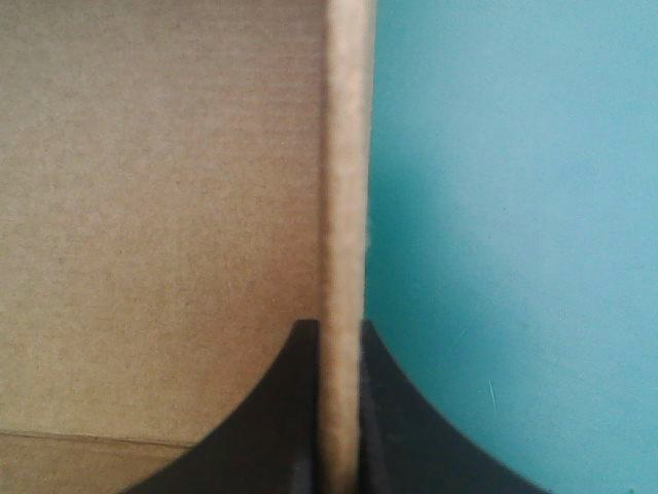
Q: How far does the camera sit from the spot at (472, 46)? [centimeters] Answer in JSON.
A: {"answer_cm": 28.5}
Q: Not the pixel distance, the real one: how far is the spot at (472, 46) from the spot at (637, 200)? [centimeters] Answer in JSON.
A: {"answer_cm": 11.8}
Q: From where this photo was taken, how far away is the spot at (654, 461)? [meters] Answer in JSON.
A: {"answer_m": 0.243}
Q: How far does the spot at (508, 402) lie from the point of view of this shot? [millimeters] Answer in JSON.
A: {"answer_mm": 262}
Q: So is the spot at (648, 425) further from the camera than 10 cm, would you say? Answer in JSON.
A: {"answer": true}
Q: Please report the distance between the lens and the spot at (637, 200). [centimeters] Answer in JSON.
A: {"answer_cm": 25.7}
